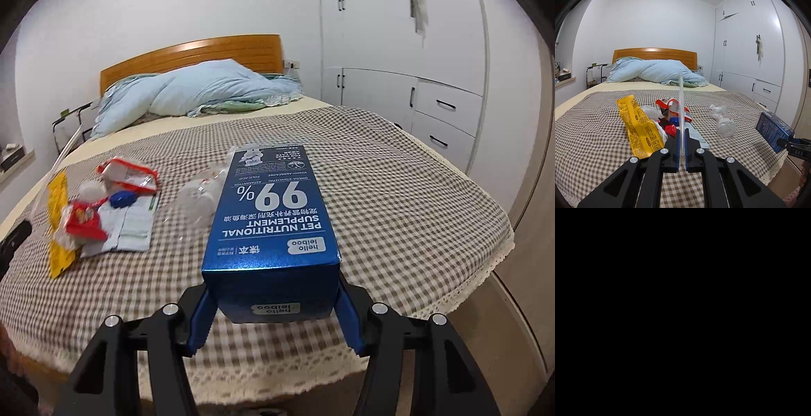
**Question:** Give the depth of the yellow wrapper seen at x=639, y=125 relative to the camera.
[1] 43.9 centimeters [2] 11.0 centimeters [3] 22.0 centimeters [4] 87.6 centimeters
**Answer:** 3

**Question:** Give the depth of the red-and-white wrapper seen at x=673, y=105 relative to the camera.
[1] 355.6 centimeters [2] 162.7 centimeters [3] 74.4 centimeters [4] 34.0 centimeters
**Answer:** 4

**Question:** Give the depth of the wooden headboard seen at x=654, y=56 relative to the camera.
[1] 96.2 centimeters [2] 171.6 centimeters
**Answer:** 2

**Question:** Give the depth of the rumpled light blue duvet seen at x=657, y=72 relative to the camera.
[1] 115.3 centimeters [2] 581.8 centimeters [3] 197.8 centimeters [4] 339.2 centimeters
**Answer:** 1

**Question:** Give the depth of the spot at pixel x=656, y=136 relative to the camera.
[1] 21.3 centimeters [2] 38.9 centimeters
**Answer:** 1

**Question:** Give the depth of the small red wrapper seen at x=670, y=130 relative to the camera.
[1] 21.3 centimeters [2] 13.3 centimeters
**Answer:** 1

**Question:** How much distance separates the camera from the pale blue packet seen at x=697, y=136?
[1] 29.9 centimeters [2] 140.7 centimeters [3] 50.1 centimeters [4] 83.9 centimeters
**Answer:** 1

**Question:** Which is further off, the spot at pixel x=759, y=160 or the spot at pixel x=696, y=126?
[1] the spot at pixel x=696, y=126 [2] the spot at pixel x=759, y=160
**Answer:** 1

